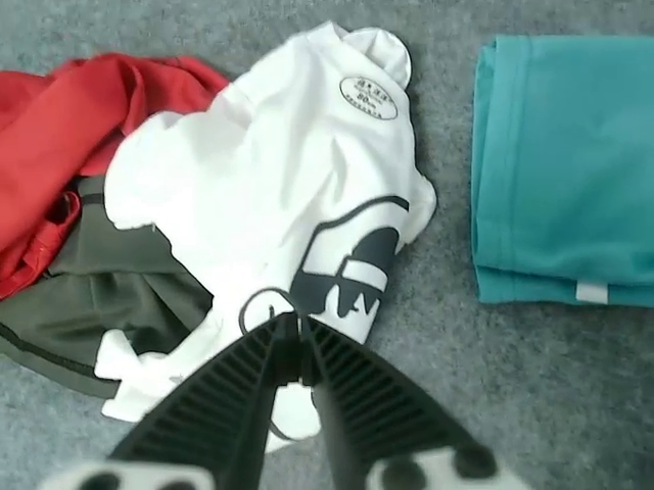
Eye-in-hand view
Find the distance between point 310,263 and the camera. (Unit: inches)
8.3 in

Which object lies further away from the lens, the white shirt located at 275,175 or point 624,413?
point 624,413

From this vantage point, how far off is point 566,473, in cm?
23.1 cm

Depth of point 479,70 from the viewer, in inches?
10.4 in

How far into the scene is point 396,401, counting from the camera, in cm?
9.4 cm

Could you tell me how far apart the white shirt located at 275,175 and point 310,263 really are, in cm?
4.3 cm

